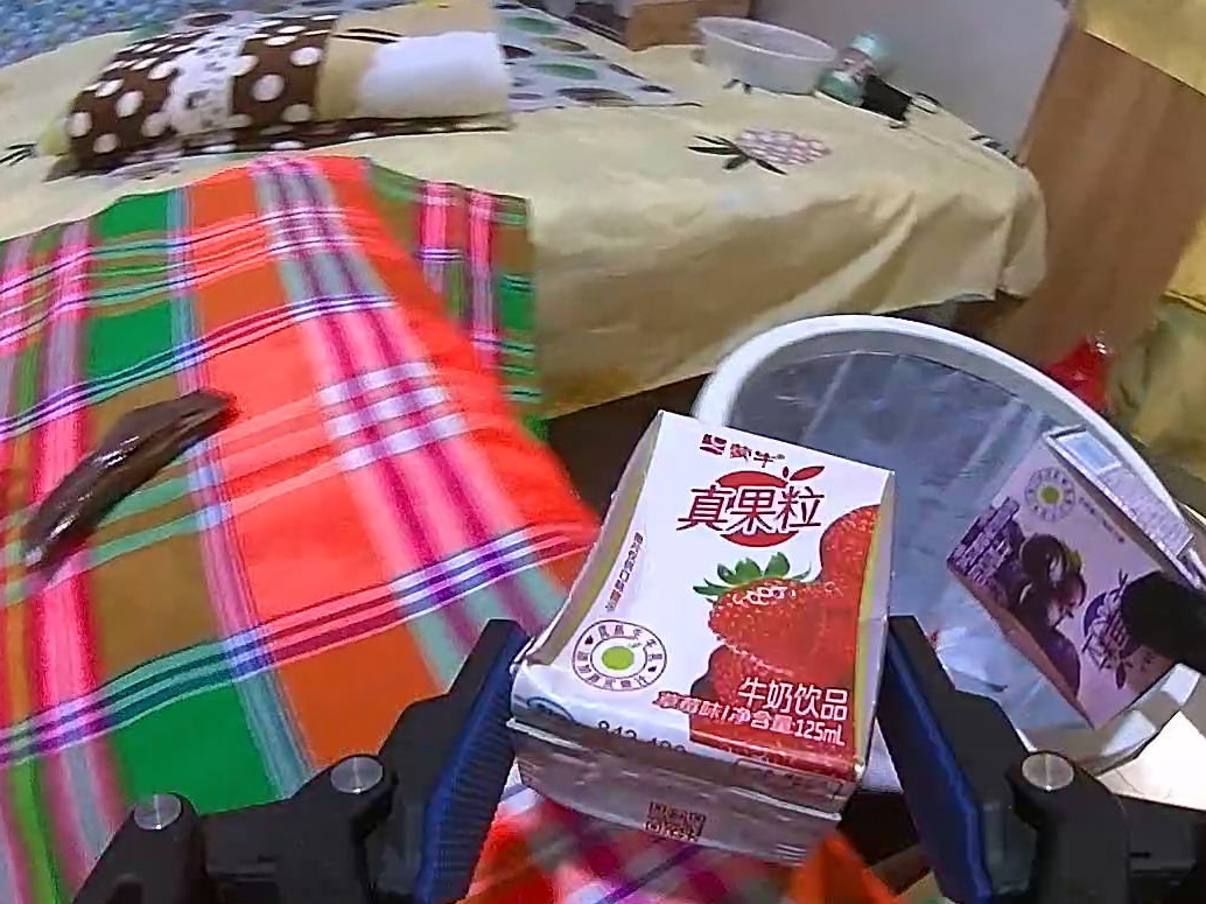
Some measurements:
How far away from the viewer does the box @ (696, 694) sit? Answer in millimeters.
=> 95 millimeters
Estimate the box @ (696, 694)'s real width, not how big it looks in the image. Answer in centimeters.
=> 4.7 centimeters
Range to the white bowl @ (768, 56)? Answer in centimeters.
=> 96.3 centimeters
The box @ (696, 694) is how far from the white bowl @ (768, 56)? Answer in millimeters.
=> 1071 millimeters
